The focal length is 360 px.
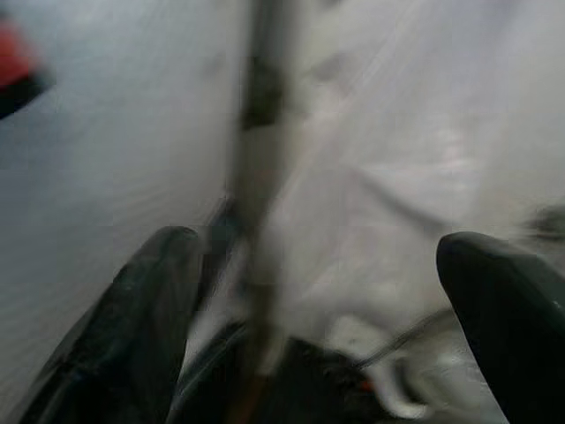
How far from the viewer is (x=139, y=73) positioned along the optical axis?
0.19m

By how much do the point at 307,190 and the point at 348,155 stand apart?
0.230ft

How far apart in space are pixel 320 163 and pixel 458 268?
12.64 inches

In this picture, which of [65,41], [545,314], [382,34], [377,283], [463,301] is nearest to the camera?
[545,314]

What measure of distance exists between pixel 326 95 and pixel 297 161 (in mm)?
83

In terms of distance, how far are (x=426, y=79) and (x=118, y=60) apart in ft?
0.83

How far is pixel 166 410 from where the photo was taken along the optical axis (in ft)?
0.25

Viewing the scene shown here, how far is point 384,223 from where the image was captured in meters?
0.40

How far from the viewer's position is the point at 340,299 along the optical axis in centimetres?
49.6

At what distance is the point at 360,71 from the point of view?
1.117ft

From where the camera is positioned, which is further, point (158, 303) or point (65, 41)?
point (65, 41)

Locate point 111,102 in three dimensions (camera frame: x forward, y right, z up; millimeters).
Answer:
(177, -86, 53)

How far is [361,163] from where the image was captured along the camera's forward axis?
14.91 inches

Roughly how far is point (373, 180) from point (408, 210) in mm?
47

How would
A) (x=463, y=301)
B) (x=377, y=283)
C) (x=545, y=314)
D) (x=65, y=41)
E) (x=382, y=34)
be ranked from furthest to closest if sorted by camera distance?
1. (x=377, y=283)
2. (x=382, y=34)
3. (x=65, y=41)
4. (x=463, y=301)
5. (x=545, y=314)

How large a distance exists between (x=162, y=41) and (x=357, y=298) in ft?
1.25

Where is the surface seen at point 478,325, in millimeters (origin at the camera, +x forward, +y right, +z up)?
(82, 45, -26)

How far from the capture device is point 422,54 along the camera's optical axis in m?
0.31

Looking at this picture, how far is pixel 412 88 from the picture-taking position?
12.77 inches

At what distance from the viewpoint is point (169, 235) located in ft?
0.28

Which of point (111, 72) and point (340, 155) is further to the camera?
point (340, 155)

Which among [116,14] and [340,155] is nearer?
[116,14]

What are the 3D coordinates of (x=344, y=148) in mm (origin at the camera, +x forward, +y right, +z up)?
(381, 63, 66)
